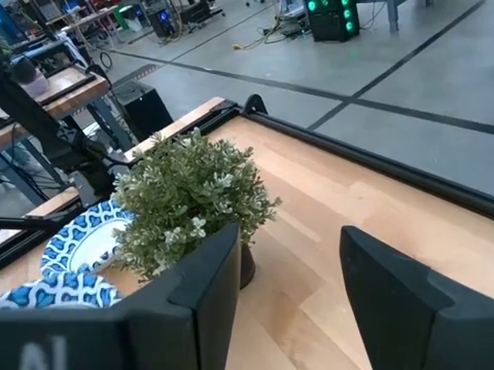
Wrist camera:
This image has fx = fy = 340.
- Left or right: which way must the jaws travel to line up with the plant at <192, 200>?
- left
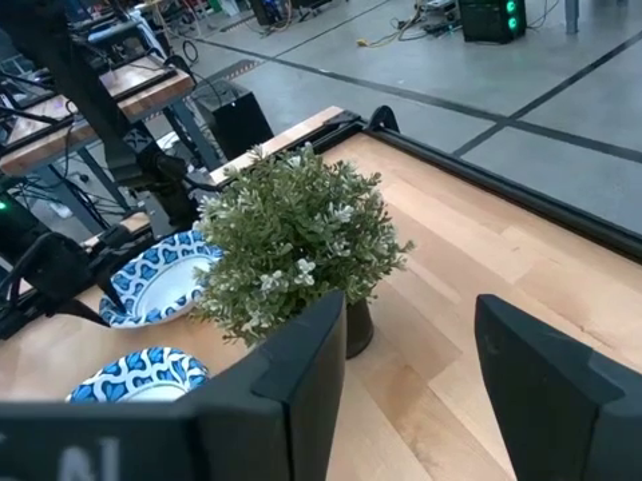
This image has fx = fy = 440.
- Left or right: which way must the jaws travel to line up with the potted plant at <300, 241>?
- left
